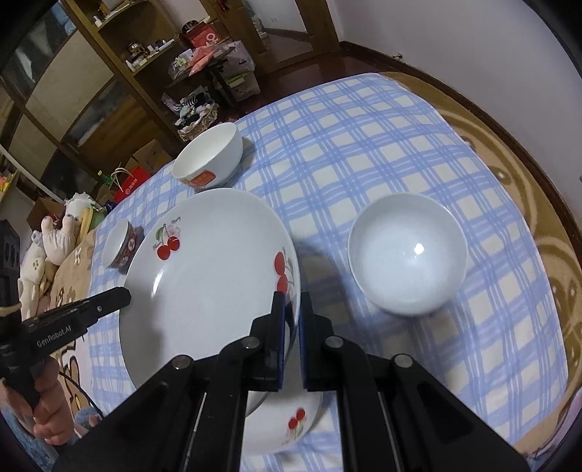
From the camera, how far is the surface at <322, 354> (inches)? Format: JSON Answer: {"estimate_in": 3.0}
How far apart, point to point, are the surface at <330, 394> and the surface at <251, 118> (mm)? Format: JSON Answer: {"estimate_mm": 482}
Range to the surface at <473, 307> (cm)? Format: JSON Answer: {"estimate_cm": 15.7}
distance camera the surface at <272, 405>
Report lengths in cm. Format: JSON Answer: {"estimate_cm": 18.2}
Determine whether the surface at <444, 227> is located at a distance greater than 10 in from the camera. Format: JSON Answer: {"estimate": false}
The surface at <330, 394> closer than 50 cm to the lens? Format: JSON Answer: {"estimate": true}
